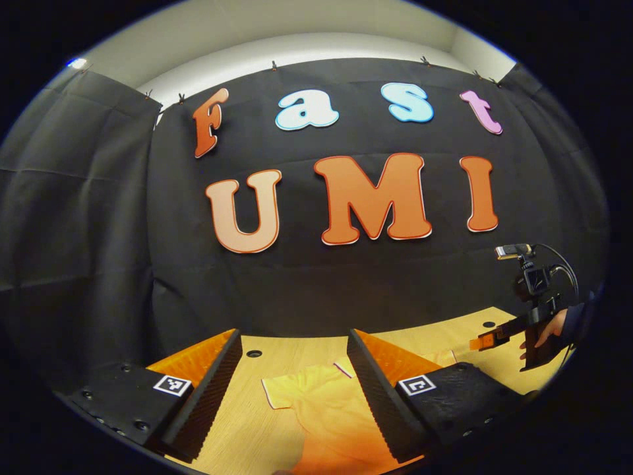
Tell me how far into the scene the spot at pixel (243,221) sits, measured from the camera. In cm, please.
The spot at pixel (243,221) lies at roughly 79.1 cm from the camera.
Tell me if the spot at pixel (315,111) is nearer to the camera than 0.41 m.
no
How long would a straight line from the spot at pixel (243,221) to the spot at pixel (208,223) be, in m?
The distance separating the spot at pixel (243,221) and the spot at pixel (208,223) is roughly 0.172 m.
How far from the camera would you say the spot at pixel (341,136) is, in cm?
Relative to the camera, the spot at pixel (341,136) sits at a depth of 71.7 cm.
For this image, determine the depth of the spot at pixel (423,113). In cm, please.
Relative to the camera, the spot at pixel (423,113) sits at a depth of 64.3 cm.
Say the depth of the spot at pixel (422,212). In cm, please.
Measured from the camera, the spot at pixel (422,212) is 68.0 cm away.
